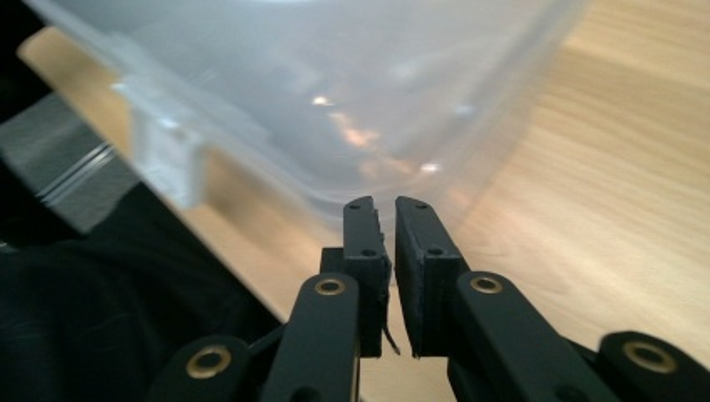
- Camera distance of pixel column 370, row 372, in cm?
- Roughly 20.1 centimetres.
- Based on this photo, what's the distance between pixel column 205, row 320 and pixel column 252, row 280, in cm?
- Roughly 9.3 centimetres.
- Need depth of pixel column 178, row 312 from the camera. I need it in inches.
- Roughly 11.6 inches.
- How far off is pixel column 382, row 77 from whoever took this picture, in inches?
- Roughly 11.9 inches.
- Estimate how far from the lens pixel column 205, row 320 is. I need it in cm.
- Roughly 30.1 centimetres.
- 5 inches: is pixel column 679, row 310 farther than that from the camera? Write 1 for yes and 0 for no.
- 1
